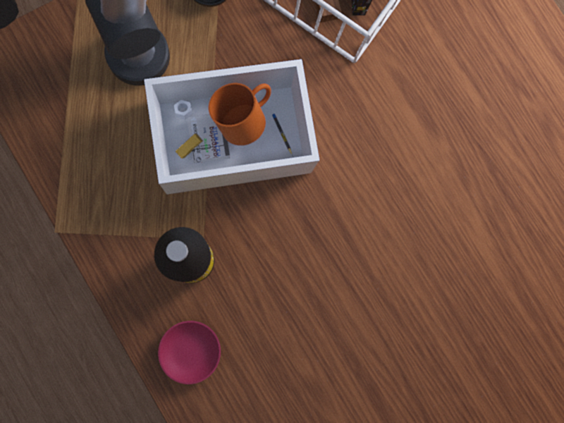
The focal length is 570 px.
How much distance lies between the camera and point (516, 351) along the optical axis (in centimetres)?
117.7

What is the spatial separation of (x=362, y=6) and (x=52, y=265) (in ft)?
4.684

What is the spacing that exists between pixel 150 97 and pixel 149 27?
130 mm

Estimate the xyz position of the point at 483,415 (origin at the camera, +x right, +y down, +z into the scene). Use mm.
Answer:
(407, 413, 1154)

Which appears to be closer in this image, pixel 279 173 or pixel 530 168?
pixel 279 173

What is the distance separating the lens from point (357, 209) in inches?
46.87

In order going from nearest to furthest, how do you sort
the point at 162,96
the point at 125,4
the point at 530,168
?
the point at 125,4 < the point at 162,96 < the point at 530,168

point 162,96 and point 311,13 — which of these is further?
point 311,13

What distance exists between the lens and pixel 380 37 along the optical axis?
124.6 centimetres

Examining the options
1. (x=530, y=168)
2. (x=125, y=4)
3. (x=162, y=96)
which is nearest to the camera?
(x=125, y=4)

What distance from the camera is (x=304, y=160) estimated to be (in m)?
1.070

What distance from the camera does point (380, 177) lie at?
3.949 ft

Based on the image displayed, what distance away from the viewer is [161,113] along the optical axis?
117.9cm

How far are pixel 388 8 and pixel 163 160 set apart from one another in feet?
1.726

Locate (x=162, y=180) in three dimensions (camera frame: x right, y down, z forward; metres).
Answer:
(-0.219, -0.056, 1.044)

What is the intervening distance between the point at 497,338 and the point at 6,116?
1.102 meters

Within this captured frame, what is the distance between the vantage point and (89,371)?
199.0 cm

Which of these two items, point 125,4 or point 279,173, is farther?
point 279,173

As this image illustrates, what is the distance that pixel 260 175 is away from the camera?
1.123 meters

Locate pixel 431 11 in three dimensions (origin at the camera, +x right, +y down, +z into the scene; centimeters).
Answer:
(33.0, -44.3, 126.4)

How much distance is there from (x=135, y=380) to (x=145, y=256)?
1.021m

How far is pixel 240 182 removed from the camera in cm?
116.2

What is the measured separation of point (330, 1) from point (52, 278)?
140.1cm
